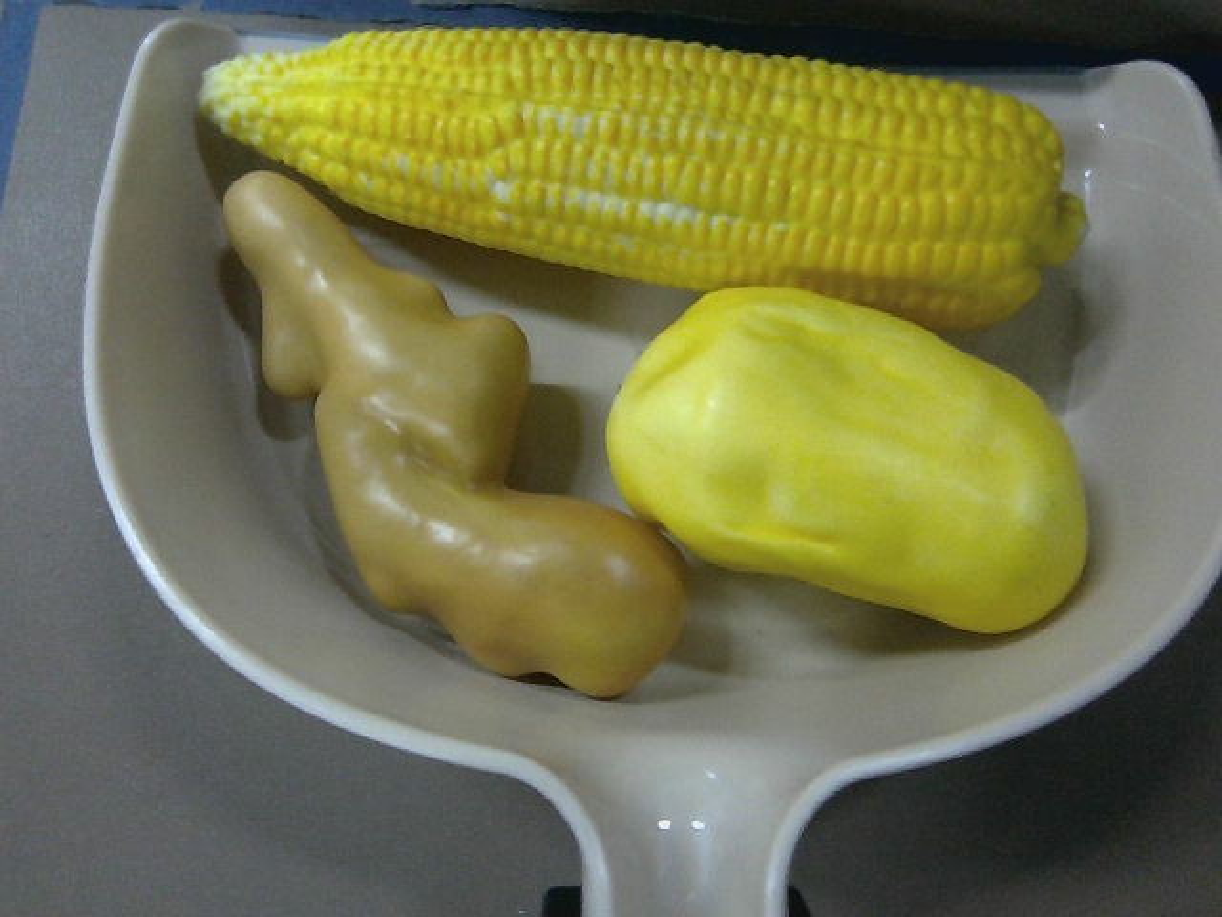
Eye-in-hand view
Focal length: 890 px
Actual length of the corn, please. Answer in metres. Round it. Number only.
0.19
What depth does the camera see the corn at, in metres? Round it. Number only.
0.17
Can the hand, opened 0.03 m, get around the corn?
nope
